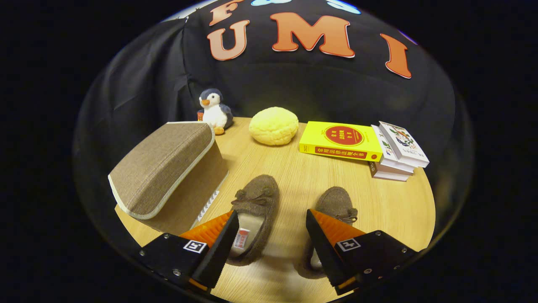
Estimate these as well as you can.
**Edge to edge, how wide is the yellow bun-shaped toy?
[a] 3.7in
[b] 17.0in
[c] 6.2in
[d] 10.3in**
c

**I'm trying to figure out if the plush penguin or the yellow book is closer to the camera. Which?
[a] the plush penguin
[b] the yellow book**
b

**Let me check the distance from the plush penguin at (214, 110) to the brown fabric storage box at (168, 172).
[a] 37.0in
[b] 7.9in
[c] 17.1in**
c

